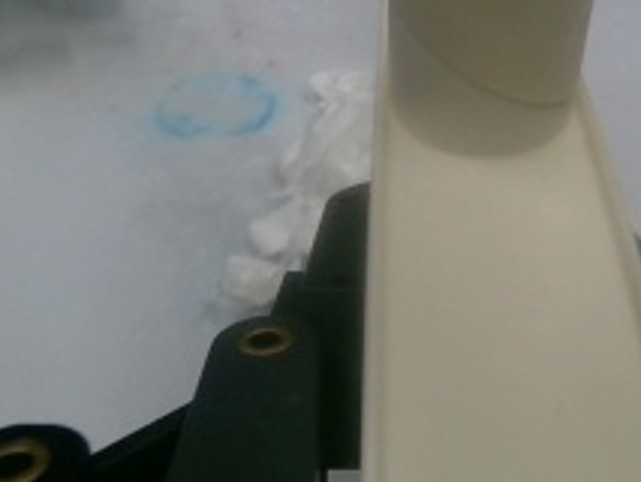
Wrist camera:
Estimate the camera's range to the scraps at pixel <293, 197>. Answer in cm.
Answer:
24.2 centimeters.
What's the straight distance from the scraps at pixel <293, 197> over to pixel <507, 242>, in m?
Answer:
0.166 meters.
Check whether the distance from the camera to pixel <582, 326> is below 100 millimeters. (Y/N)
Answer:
Y.
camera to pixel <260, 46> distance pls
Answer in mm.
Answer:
310 millimeters.
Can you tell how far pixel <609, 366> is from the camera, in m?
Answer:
0.068 meters.
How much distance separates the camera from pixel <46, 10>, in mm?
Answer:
335 millimeters.
